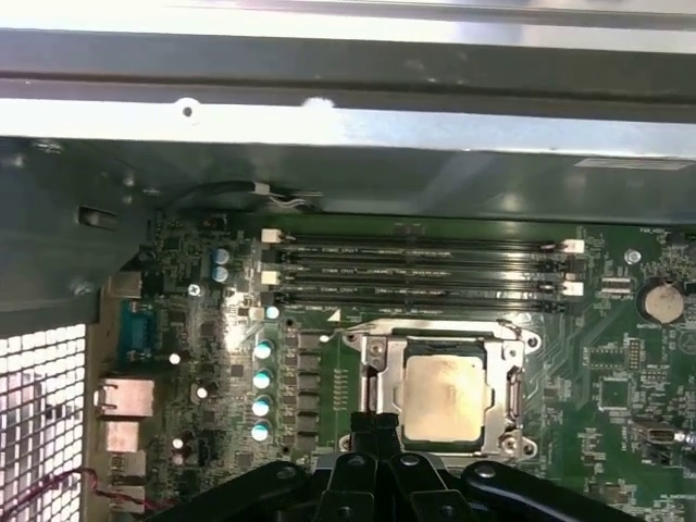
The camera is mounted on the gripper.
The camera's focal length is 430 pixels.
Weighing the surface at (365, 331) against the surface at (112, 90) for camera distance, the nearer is the surface at (112, 90).
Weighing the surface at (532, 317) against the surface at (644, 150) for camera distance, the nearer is the surface at (644, 150).
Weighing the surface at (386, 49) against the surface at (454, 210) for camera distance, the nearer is the surface at (386, 49).
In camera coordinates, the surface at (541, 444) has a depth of 8.8 in.
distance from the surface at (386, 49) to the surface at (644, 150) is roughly 1.9 in
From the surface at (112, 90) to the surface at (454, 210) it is 6.5 in.
